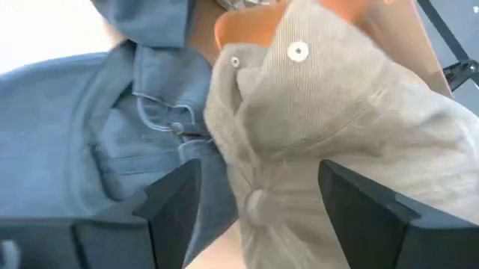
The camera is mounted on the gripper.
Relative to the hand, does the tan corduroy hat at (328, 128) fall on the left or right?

right

